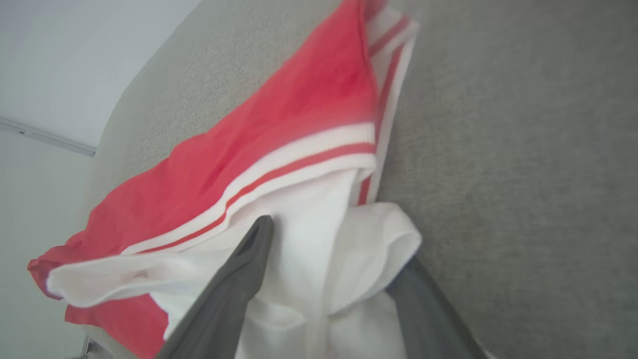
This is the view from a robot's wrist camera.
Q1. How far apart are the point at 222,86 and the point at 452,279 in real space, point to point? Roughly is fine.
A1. Just about 22 cm.

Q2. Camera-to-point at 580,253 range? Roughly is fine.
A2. That's 6 cm.

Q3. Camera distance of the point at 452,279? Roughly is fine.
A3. 8 cm from the camera.

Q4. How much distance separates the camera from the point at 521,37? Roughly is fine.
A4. That's 8 cm.

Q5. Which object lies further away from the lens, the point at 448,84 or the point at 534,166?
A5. Probably the point at 448,84.

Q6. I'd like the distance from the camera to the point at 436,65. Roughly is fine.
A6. Estimated at 10 cm.

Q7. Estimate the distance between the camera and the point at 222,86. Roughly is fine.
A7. Somewhere near 21 cm.

